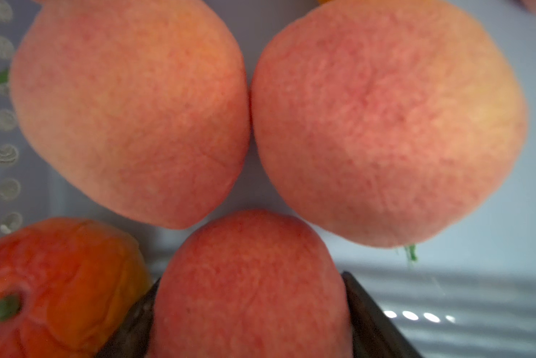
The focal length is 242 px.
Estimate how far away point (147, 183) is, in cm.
6.6
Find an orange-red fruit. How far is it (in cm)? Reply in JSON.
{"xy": [26, 289], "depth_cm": 7.2}
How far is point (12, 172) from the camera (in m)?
0.11
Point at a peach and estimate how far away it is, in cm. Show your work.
Pixel: (251, 262)
Opposite edges: (160, 283), (343, 283)
Size in the image = 343 - 160 = 183 px
True size ≈ 5.7 cm
Depth = focal length * true size / size in the image = 242 * 5.7 / 183 = 7.5 cm
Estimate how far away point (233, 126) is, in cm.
7.3
